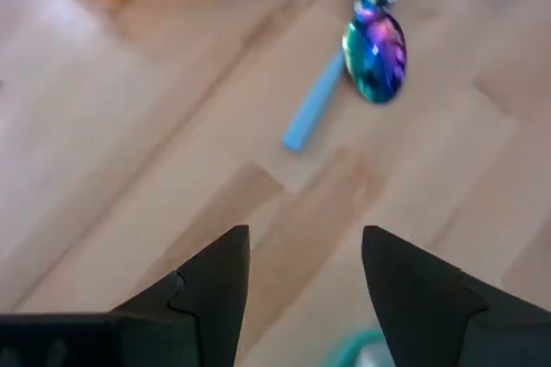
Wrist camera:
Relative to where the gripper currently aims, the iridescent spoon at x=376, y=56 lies 6 cm right and 5 cm up.
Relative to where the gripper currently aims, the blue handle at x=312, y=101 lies 2 cm right and 2 cm up.
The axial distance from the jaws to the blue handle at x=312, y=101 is 16 cm.
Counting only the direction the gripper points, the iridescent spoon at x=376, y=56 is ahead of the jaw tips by 16 cm.
